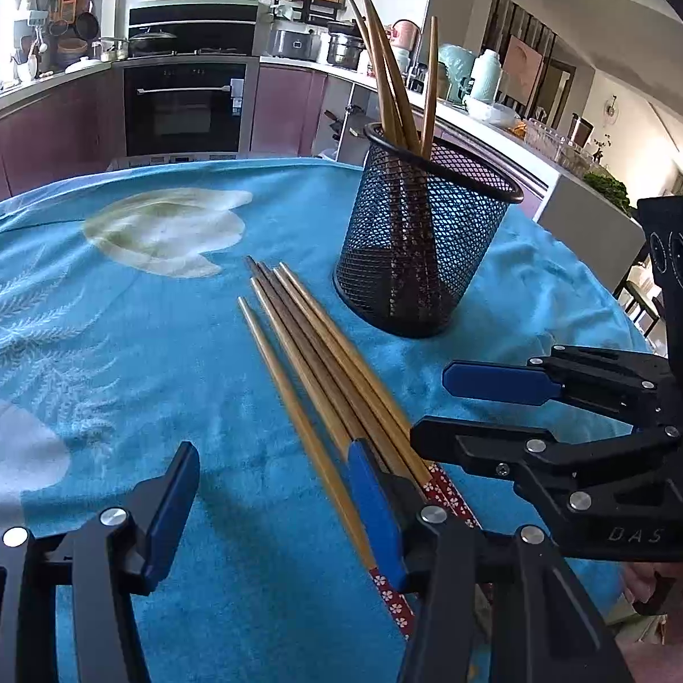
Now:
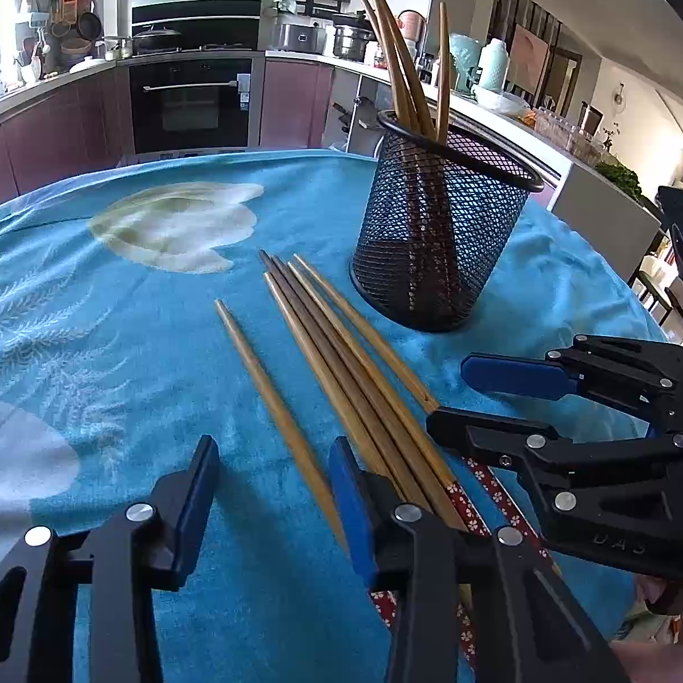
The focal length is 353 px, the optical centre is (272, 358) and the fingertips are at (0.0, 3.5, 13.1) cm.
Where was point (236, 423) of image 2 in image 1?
[222, 421]
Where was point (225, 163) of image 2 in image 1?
[214, 170]
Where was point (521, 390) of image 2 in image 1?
[504, 396]
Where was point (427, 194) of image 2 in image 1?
[409, 204]
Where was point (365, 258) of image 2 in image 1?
[349, 266]
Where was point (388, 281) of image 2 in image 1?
[370, 287]
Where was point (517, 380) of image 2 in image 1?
[500, 386]
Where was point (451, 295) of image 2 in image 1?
[431, 303]
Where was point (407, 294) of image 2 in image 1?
[388, 300]
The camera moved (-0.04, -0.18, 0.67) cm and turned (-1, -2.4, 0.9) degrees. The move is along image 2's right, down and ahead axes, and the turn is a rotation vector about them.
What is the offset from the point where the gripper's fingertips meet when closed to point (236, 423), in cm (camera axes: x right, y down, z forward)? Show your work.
Match in image 1: (222, 421)
Lens distortion: small
With the camera's turn undone = (222, 421) rotated by (1, 2.4, -0.9) degrees = (238, 415)
Shift in y = 415 - 423 = -8 px, too small to triangulate
Estimated depth: about 13.8 cm
Right of the camera = (x - centre x) * depth / focal length = (236 - 272) * 13.8 / 353 = -1.4 cm
Down from the camera = (y - centre y) * depth / focal length = (423 - 358) * 13.8 / 353 = 2.5 cm
From the fingertips = (right, down, depth) - fingertips = (-1.4, 2.5, 13.8) - (0.0, 3.5, 13.1) = (-1.4, -1.0, 0.7) cm
Between the fingers? maybe
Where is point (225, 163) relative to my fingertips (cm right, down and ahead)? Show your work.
Match in image 1: (214, 170)
Lens distortion: too large to triangulate
Estimated depth: about 28.3 cm
Right of the camera: about -4.3 cm
Down from the camera: about -17.7 cm
From the fingertips = (right, down, depth) - fingertips = (-4.3, -17.7, 28.3) - (0.0, 3.5, 13.1) = (-4.3, -21.2, 15.2) cm
Between the fingers? no
